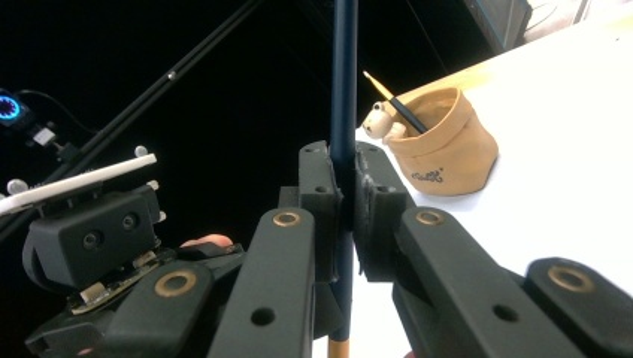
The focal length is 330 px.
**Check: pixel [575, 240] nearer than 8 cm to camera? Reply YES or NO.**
NO

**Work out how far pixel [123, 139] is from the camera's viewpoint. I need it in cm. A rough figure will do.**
103 cm

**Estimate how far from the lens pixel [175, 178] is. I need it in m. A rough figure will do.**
1.13 m

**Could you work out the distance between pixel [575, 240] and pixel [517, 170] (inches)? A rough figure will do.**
3 in

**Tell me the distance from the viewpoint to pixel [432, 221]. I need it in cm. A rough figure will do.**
7 cm

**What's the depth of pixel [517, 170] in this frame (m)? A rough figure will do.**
0.26 m

